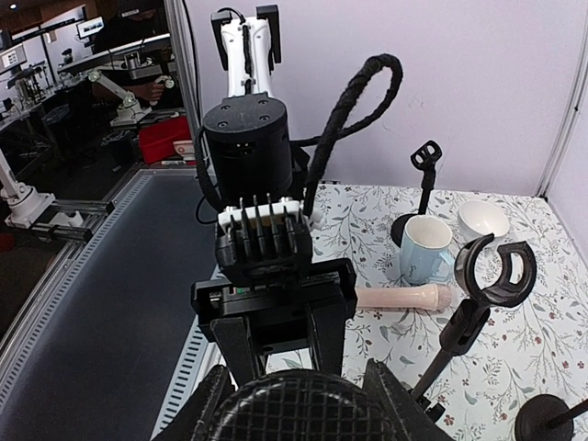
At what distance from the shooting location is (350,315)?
183 millimetres

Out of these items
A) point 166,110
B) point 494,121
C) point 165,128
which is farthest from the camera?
point 166,110

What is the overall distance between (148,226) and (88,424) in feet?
1.56

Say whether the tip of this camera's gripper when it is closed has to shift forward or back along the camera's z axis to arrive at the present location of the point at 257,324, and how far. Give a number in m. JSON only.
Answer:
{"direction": "forward", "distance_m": 0.080}

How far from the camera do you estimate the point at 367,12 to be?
57.2 cm

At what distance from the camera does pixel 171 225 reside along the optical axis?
705 mm

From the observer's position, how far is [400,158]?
797 millimetres

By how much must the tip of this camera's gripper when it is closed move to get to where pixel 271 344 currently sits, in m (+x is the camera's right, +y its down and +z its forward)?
(-0.017, 0.031, 0.104)

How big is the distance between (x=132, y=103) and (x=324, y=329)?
54.61 inches

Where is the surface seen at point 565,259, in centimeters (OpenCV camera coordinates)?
(62.8, 9.5, 53.6)

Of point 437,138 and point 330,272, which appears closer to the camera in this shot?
point 330,272

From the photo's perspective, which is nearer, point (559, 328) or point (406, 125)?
point (559, 328)

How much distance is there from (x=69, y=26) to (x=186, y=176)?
12.480 ft

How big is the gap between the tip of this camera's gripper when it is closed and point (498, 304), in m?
0.10

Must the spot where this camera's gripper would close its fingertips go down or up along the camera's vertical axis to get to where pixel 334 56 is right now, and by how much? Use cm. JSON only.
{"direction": "up", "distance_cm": 42.6}

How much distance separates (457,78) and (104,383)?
37.63 inches

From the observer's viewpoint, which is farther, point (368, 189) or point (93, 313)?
point (368, 189)

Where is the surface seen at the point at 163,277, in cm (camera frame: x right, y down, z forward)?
(-26.3, 11.7, 58.4)

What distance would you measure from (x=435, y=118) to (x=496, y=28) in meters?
0.28

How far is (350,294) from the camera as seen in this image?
0.18 metres

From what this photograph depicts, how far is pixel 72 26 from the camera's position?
106.00 inches

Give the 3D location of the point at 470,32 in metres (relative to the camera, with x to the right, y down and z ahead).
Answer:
(0.398, -0.421, 0.547)

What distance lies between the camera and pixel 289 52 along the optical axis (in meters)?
0.67

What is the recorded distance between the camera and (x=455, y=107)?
675 millimetres

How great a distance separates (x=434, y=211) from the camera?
0.69 metres

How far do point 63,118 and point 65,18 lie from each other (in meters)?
1.54

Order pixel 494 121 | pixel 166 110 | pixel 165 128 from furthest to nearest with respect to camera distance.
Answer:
pixel 166 110, pixel 165 128, pixel 494 121
